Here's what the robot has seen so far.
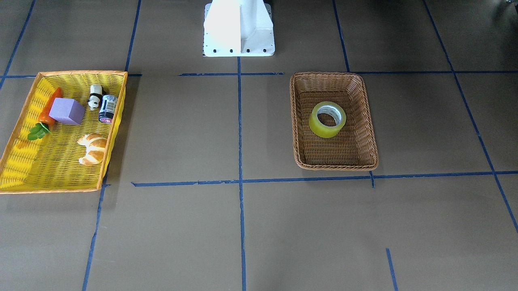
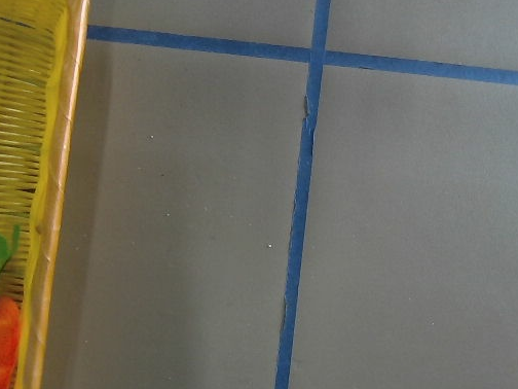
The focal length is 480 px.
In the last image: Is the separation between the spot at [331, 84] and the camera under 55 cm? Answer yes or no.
yes
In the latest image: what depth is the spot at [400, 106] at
about 34.2 cm
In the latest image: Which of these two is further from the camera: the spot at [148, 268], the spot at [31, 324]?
the spot at [148, 268]
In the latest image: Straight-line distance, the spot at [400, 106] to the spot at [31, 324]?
about 28.2 cm
